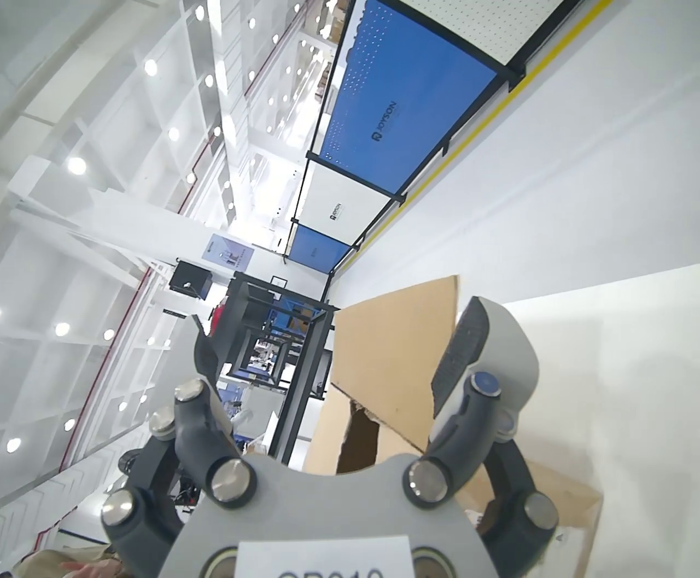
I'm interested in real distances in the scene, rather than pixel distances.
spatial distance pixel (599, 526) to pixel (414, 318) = 8.5 inches
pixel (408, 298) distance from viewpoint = 9.0 inches
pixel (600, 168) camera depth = 35.5 inches
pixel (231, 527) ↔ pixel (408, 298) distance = 7.8 inches
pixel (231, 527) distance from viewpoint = 2.0 inches
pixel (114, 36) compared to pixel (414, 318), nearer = pixel (414, 318)
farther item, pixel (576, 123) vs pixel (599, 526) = pixel (576, 123)
